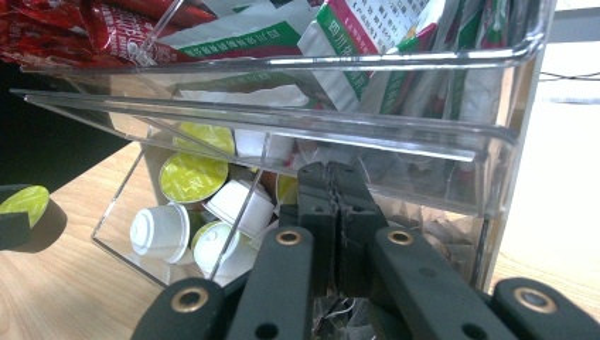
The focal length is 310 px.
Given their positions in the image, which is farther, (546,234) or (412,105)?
(546,234)

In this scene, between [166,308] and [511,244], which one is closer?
[166,308]

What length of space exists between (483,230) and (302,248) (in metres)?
0.091

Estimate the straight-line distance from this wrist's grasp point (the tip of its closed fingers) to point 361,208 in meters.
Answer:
0.033

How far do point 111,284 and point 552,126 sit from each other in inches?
19.82

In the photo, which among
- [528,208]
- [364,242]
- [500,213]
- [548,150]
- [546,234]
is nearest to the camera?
[364,242]

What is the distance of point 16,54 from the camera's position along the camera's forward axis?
16.4 centimetres

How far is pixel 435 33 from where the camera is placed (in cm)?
8.2

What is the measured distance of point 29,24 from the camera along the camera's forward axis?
164mm

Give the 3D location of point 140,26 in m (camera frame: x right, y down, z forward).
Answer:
(-0.067, -0.060, 0.128)

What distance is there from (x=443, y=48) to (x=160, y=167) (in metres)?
0.248

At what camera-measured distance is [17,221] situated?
0.208 meters

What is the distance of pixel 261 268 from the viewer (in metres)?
0.061

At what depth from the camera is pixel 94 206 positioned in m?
0.428

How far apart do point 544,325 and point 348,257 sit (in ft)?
0.128

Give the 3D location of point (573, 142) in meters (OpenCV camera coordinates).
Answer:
(0.286, -0.028, 0.318)

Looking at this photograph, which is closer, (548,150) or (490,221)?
(490,221)

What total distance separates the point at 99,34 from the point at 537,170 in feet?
1.188

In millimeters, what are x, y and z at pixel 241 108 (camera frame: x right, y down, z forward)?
(-21, -22, 113)

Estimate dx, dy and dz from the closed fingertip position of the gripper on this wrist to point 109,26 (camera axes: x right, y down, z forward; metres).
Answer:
(-0.084, -0.063, 0.008)

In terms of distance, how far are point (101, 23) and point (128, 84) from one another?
0.028 metres

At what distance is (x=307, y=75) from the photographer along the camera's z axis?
93mm

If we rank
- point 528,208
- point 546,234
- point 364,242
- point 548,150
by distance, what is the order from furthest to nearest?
point 548,150, point 528,208, point 546,234, point 364,242

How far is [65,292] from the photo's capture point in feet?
1.008

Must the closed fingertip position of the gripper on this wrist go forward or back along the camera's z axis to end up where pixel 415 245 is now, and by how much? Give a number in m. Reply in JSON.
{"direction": "back", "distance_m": 0.044}

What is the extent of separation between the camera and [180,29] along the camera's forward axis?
13.7 cm

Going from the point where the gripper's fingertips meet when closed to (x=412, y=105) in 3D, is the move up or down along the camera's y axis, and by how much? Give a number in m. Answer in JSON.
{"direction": "up", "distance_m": 0.029}
